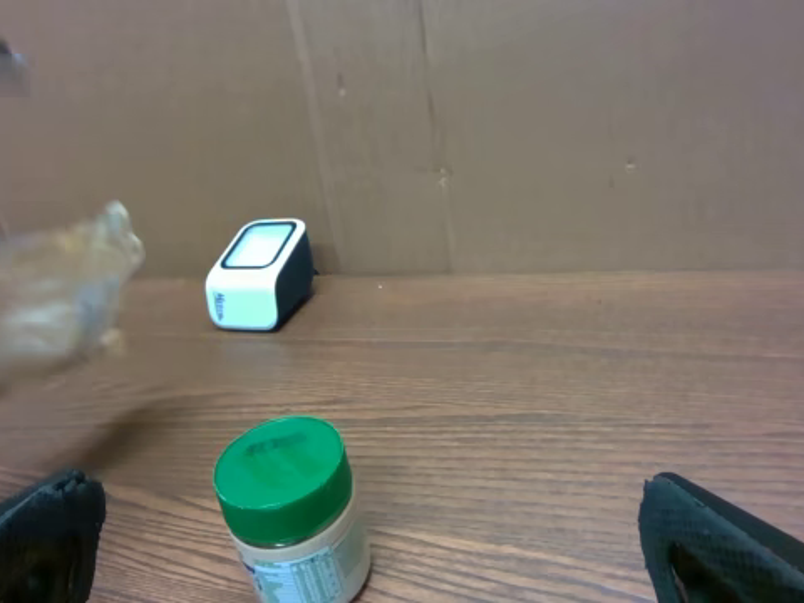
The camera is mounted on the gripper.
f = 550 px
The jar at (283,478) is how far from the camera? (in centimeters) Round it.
25 cm
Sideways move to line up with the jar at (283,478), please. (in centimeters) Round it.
left by 5 cm
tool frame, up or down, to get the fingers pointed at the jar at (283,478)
down
